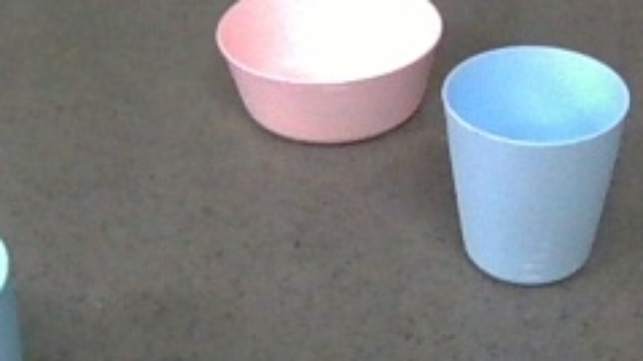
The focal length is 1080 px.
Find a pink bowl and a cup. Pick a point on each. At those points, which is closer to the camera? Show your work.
Pink bowl: at (326, 57), depth ~ 63.0 cm
Cup: at (536, 114), depth ~ 48.4 cm
Comparison: 48.4 < 63.0
Answer: cup
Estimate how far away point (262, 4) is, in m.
0.615
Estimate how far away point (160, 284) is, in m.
0.471
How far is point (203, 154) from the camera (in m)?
0.558
